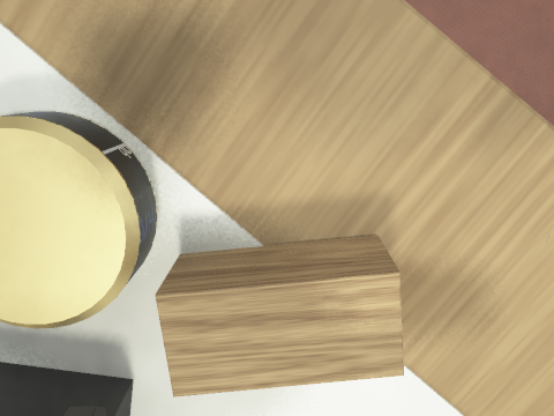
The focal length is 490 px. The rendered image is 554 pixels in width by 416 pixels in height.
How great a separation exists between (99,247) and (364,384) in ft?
0.468

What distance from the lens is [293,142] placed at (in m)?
0.214

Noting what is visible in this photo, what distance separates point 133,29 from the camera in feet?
0.668

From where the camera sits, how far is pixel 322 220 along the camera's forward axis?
22.3cm

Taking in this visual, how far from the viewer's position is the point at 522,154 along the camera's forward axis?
0.699 feet

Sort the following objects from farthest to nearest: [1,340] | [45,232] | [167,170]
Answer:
[1,340] > [167,170] > [45,232]

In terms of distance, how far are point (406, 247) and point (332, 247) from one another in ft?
0.128

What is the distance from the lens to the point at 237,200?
22.1 cm

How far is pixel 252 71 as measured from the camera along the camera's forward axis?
0.678ft

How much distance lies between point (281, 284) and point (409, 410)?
11.9cm

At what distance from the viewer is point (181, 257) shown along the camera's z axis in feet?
0.722

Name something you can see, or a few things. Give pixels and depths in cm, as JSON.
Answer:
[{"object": "can", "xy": [37, 217], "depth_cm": 18.6}, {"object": "block", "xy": [282, 316], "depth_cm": 18.3}]

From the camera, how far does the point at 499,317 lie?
0.766ft

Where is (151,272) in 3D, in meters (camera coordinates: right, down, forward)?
(-0.058, 0.030, 0.228)

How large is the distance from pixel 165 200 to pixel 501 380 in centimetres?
18.8

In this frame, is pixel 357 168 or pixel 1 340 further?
pixel 1 340

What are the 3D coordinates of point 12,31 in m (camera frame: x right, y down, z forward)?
(-0.109, -0.072, 0.205)
